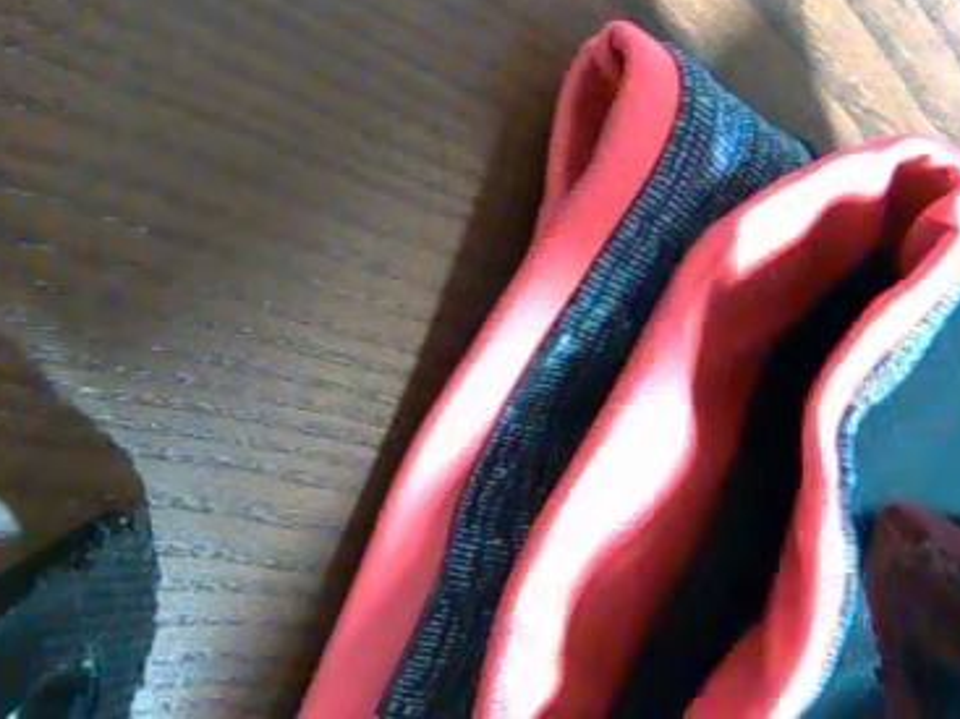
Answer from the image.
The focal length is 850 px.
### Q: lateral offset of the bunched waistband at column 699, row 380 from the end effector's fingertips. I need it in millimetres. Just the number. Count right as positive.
27

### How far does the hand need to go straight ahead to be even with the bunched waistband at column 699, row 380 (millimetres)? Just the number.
18

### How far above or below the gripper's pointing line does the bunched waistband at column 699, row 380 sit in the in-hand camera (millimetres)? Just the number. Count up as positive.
11

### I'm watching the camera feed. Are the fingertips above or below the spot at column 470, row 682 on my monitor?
above

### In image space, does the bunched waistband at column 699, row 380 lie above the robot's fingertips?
yes

